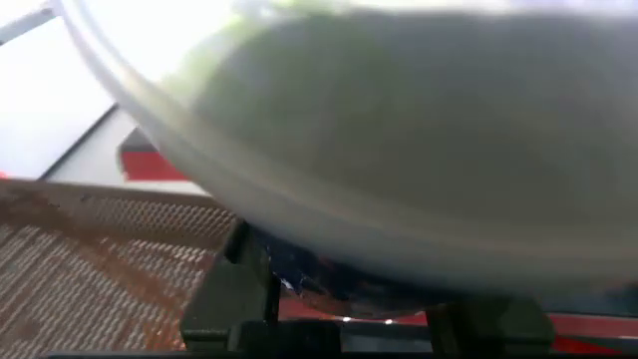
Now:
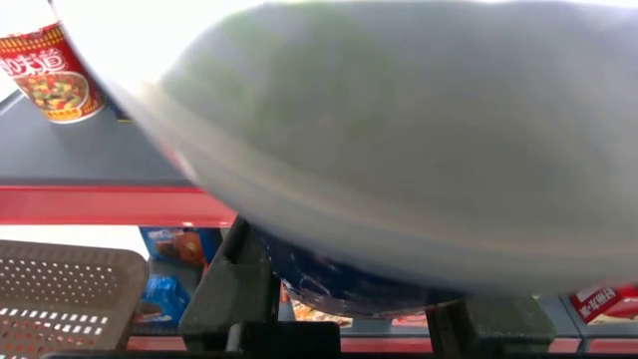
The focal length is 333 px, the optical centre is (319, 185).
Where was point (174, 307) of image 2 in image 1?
hidden
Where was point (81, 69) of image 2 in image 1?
hidden
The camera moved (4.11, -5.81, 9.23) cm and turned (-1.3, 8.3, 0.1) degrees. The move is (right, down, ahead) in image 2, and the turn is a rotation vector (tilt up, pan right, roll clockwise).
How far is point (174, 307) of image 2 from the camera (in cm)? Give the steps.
In image 1: hidden, so can't triangulate
Estimated depth ~ 61.5 cm
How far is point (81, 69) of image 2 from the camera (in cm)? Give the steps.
In image 1: hidden, so can't triangulate
Estimated depth ~ 33.7 cm
